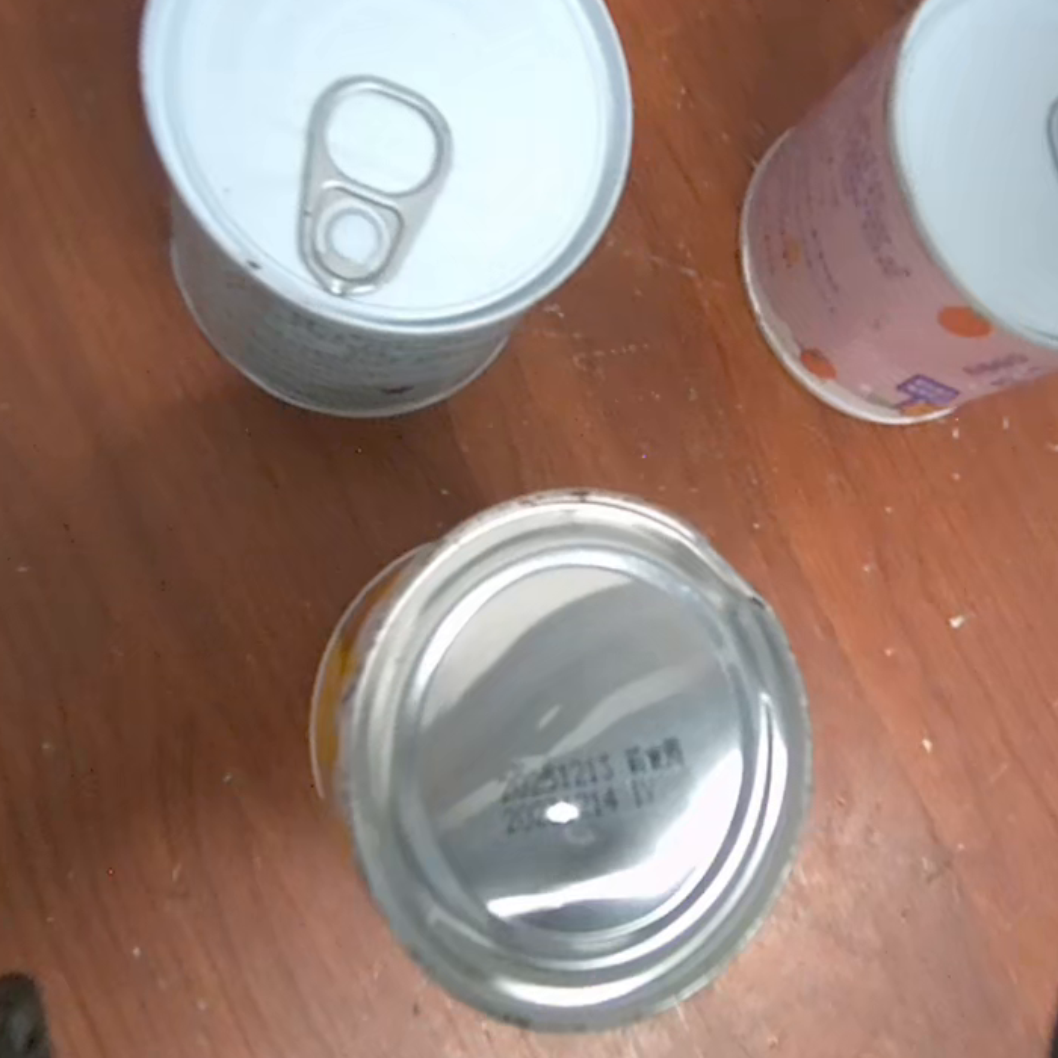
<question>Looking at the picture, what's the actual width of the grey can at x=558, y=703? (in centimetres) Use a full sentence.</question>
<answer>The grey can at x=558, y=703 measures 6.4 cm across.</answer>
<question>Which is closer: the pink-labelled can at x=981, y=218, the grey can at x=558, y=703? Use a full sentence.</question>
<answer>In this photo, of the pink-labelled can at x=981, y=218 and the grey can at x=558, y=703, the one closer to the camera is the grey can.</answer>
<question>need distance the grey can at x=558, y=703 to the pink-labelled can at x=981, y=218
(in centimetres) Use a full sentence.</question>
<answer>The Euclidean distance from the grey can at x=558, y=703 to the pink-labelled can at x=981, y=218 measures 11.7 cm.</answer>
